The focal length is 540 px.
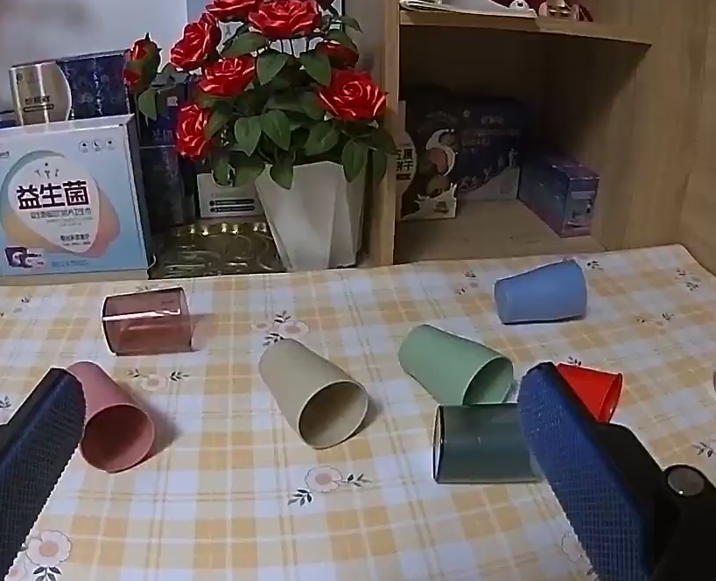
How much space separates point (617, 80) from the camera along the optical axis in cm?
77.6

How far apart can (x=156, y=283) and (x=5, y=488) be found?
26.90 inches

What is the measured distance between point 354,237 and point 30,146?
19.94 inches

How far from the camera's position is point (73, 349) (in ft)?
1.889

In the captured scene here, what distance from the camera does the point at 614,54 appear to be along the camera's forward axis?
2.499 ft

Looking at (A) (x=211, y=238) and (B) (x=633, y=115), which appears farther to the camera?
(A) (x=211, y=238)

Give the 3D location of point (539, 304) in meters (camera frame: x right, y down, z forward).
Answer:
(0.221, 0.021, 0.633)

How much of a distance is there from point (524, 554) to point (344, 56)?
2.077 ft

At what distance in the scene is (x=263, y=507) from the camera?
16.48 inches

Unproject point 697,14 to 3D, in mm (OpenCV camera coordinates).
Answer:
(557, -405, 648)

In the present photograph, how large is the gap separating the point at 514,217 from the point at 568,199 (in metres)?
0.128

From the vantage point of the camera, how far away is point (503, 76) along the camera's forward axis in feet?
3.265

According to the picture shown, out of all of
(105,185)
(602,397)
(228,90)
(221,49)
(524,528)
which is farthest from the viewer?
(105,185)

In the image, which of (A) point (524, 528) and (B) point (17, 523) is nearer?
(B) point (17, 523)

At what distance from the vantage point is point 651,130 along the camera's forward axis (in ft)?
2.426

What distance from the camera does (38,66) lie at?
70.3 cm

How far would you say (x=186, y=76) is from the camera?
831 millimetres

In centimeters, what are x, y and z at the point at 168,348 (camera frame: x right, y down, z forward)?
(-21.2, 7.0, 58.3)

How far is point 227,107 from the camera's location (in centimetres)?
59.8

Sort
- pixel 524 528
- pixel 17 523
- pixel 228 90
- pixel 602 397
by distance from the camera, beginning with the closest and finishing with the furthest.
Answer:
pixel 17 523
pixel 524 528
pixel 602 397
pixel 228 90

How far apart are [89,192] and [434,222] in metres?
0.592

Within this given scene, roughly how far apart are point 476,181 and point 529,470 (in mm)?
714

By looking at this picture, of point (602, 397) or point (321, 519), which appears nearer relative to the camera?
point (321, 519)
